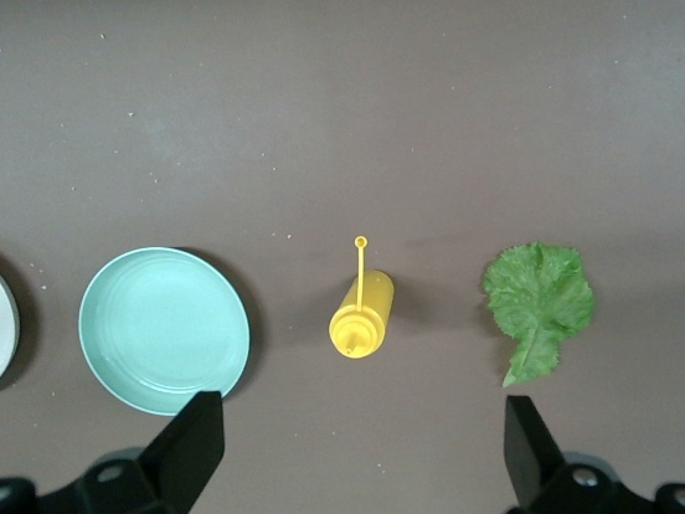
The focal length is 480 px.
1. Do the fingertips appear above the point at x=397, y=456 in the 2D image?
Yes
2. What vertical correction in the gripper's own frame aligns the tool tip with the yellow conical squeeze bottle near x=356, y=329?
Down 0.050 metres
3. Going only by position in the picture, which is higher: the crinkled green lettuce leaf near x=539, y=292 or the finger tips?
The crinkled green lettuce leaf near x=539, y=292
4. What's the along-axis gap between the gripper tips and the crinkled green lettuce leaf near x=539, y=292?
0.363 metres
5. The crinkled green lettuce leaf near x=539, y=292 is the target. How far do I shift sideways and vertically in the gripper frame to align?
Right 0.168 metres, then down 0.053 metres
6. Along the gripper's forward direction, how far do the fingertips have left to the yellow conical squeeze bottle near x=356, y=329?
0.229 metres
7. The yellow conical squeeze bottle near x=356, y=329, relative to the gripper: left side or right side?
Left
